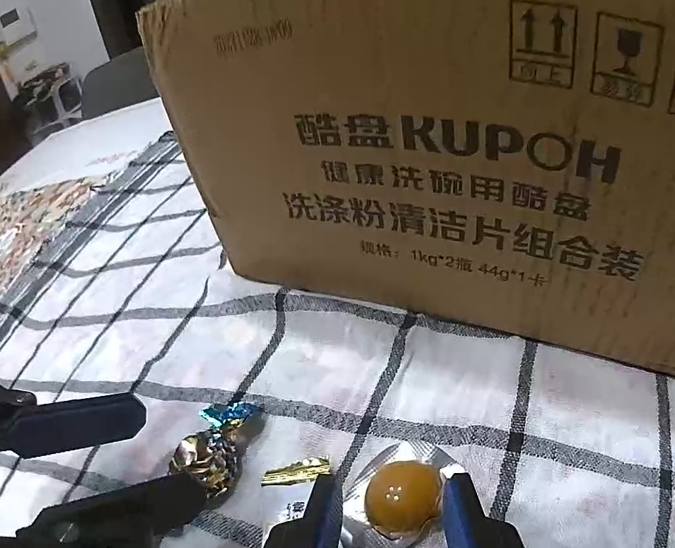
Pixel (113, 242) sits 12.5 inches from the camera.
The scene depth at pixel (443, 298) is 6.8 inches.
Pixel (64, 208) sits 17.0 inches from the camera.
As the crow flies, pixel (269, 426) to pixel (64, 208) is 16.6 inches.
The distance between the lens and pixel (220, 430) is 5.9 inches.
A straight line from pixel (293, 91) to pixel (443, 298) would be 3.9 inches long.
